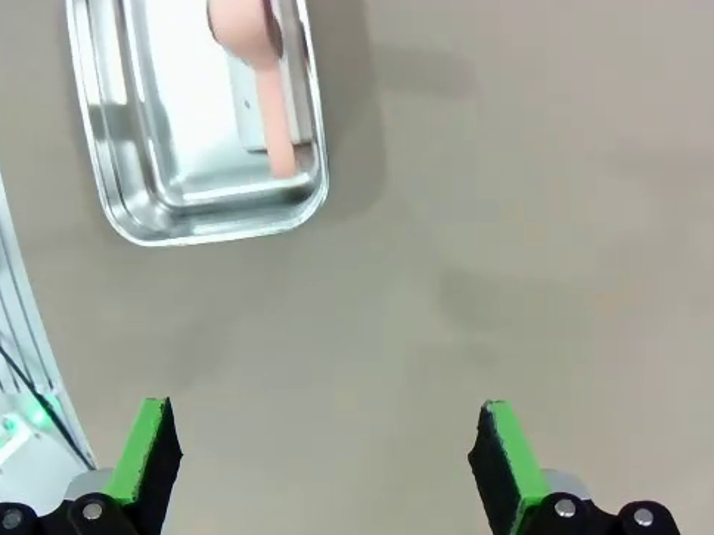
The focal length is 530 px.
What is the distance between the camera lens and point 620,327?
0.339m

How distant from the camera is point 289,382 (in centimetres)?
36.4

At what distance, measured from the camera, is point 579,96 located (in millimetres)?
294

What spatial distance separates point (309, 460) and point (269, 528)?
89 mm

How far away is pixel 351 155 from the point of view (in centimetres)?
31.3

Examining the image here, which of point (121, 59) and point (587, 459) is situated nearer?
point (121, 59)

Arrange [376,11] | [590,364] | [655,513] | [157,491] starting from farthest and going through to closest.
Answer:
1. [590,364]
2. [376,11]
3. [157,491]
4. [655,513]

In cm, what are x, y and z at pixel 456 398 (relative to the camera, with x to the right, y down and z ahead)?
(7.0, 9.1, 36.2)

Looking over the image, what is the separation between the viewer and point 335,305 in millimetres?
344

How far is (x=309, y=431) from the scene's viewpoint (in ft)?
1.235

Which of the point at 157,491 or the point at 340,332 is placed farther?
the point at 340,332

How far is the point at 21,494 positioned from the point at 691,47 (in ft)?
2.464

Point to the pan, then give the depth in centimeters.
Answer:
(195, 80), 30.2 centimeters

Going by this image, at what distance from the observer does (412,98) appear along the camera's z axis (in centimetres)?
30.1

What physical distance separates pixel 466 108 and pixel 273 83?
12.2 cm

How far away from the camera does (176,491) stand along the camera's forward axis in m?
0.407

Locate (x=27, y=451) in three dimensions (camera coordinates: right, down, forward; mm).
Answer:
(-399, 223, 537)

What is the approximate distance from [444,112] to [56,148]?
0.256 metres
